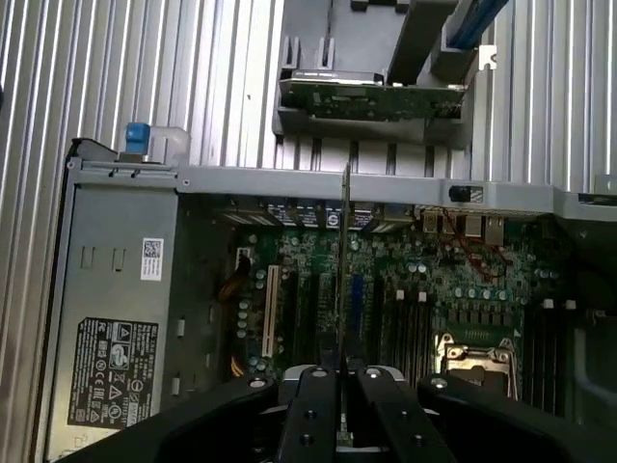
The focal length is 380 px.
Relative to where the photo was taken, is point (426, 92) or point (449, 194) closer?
point (449, 194)

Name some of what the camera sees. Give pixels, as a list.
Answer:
- ram (344, 260)

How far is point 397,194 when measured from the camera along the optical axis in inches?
8.70

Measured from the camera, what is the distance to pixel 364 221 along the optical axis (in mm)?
294

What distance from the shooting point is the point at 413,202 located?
0.724ft

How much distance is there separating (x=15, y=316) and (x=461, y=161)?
0.490 metres

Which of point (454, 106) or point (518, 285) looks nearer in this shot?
point (454, 106)

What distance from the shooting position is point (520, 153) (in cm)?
38.8

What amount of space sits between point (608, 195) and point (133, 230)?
11.56 inches

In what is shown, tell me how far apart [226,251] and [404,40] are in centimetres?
24.0

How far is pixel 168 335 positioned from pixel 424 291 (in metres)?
0.226

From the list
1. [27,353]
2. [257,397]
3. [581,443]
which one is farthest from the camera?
[27,353]

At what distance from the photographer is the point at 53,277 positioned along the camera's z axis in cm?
22.6

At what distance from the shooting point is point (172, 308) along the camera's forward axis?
23.4cm

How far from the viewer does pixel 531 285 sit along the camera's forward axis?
1.173 ft

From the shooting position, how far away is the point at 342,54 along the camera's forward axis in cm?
39.8

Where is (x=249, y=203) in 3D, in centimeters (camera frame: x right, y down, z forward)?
(-4.0, -2.3, 26.3)

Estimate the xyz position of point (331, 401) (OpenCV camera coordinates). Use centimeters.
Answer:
(0.6, 4.1, 9.4)
